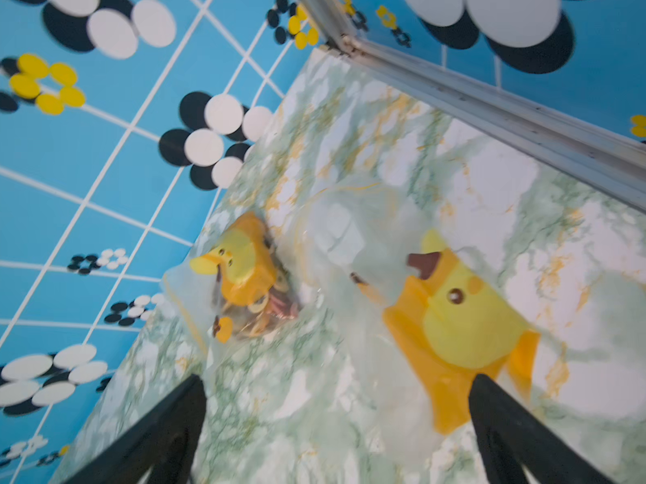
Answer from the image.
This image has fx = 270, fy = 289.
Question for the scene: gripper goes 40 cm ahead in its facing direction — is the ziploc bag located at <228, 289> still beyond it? No
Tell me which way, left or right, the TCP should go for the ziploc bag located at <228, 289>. The ziploc bag located at <228, 289>? left.
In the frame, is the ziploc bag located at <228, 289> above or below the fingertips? In the frame, the ziploc bag located at <228, 289> is above the fingertips.
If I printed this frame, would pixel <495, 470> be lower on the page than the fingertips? Yes.
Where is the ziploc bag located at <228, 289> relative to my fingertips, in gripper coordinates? Shift 12.2 cm to the left, 11.2 cm down and 20.0 cm forward.
